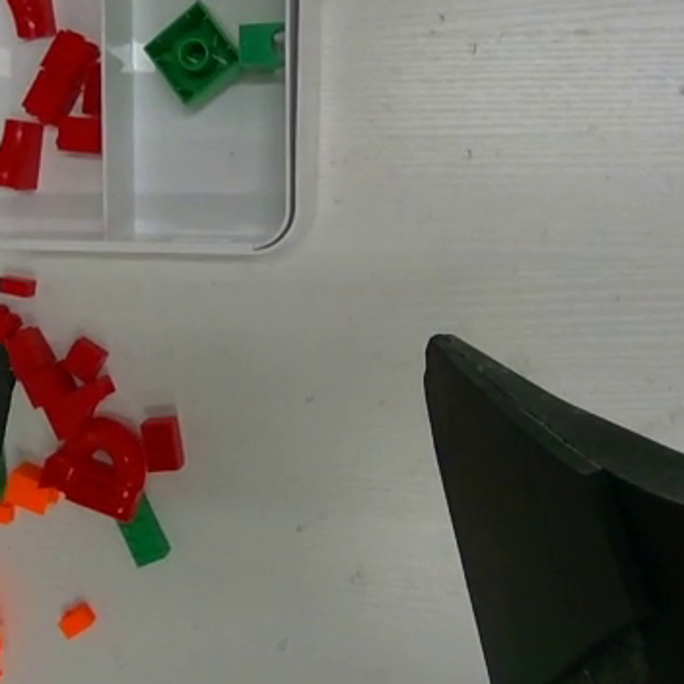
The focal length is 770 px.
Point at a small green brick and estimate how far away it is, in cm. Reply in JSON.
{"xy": [193, 51], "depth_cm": 33.1}
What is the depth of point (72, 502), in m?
0.39
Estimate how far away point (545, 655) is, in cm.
9.1
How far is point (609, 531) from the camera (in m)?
0.07
